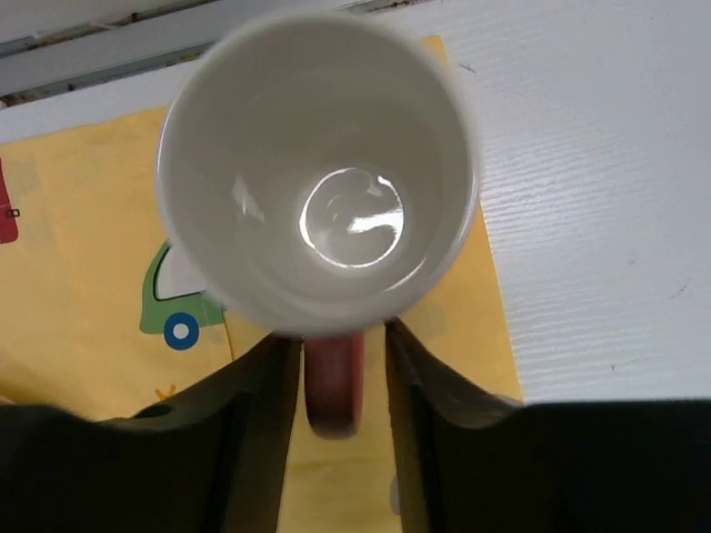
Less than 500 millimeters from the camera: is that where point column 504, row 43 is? Yes.
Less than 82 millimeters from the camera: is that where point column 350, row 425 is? No.
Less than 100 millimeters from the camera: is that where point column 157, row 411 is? Yes.
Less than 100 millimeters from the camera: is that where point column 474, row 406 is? Yes.
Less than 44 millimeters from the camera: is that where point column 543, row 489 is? Yes.
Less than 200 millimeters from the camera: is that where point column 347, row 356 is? Yes.
